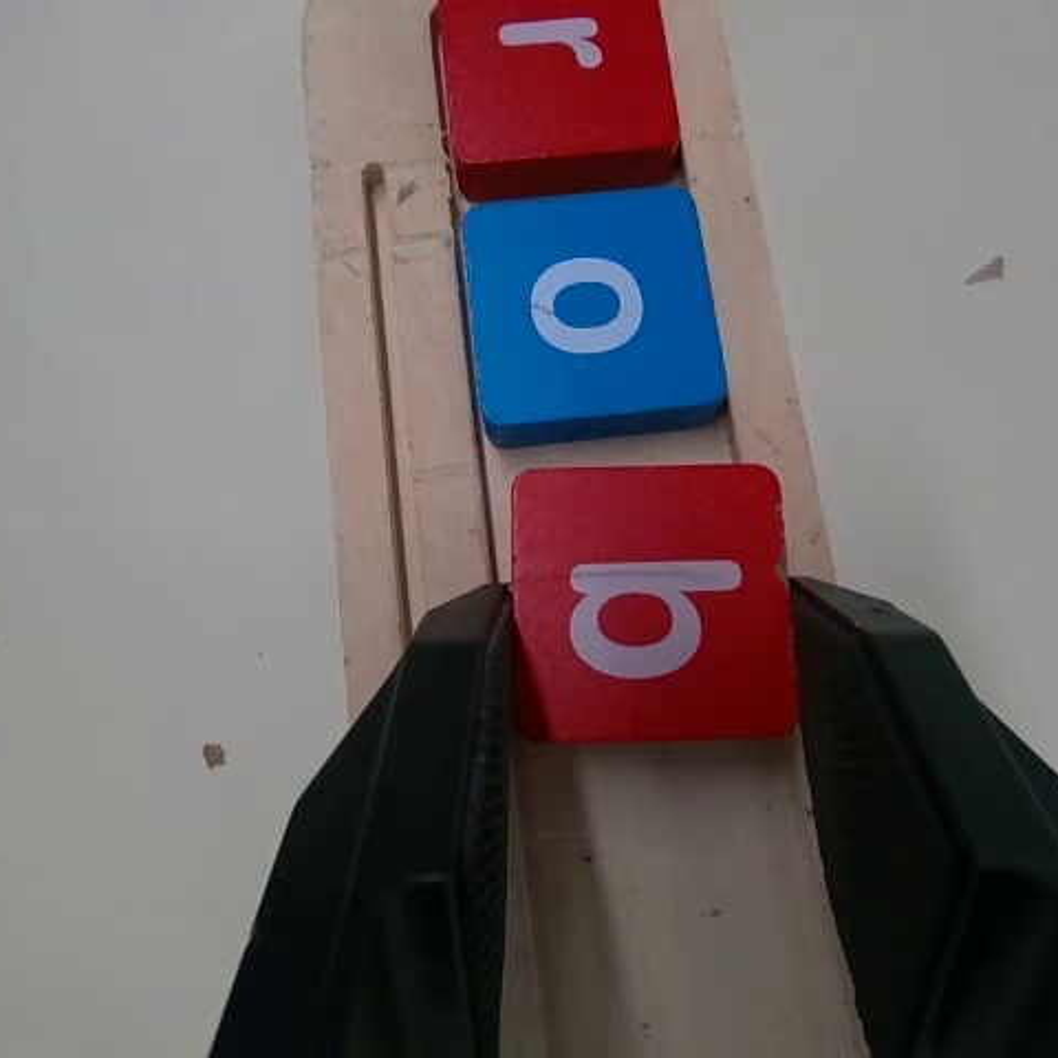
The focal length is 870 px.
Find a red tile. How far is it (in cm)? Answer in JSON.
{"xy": [653, 622], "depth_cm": 9.4}
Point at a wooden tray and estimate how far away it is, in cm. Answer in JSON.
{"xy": [673, 931], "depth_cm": 10.1}
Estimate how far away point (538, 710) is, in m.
0.092
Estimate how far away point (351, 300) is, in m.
0.121
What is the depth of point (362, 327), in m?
0.120
